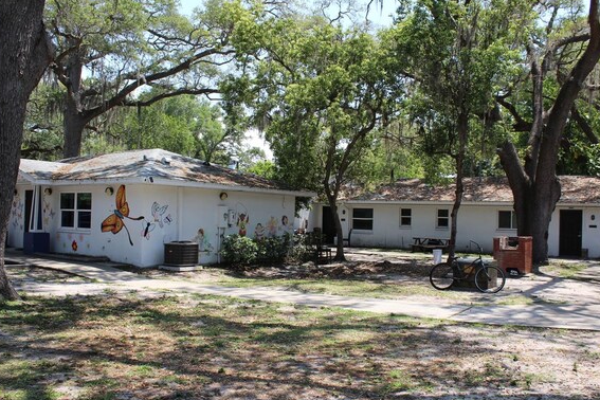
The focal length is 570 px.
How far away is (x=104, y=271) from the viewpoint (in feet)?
48.9

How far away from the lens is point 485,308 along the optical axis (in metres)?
10.7

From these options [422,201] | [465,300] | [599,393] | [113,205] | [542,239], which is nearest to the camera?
[599,393]

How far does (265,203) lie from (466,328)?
1255cm

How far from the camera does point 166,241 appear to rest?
1661 centimetres

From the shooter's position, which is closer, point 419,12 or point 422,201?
point 419,12

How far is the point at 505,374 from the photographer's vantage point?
6073 millimetres

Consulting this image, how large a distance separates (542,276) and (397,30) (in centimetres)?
872

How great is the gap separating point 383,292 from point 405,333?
516 centimetres

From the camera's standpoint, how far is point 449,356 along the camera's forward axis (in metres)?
6.83

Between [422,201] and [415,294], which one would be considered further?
[422,201]

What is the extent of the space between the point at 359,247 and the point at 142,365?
25374 millimetres

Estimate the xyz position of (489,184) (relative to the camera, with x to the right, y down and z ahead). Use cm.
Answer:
(983, -80, 2925)

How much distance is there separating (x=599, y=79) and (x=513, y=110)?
363 centimetres

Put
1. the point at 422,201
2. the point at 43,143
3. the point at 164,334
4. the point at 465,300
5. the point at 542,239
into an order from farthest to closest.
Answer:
the point at 43,143, the point at 422,201, the point at 542,239, the point at 465,300, the point at 164,334

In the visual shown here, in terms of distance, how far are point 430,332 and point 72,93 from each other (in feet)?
74.7

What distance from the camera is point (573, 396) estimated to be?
531cm

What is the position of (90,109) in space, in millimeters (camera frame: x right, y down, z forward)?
(-10231, -4418, 27759)

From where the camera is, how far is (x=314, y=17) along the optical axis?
22799mm

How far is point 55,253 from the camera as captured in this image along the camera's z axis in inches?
722

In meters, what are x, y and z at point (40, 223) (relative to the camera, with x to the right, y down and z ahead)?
(-8.58, 0.79, 18.80)

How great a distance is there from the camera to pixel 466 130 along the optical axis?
17484 mm

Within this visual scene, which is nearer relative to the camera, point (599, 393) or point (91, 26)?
point (599, 393)
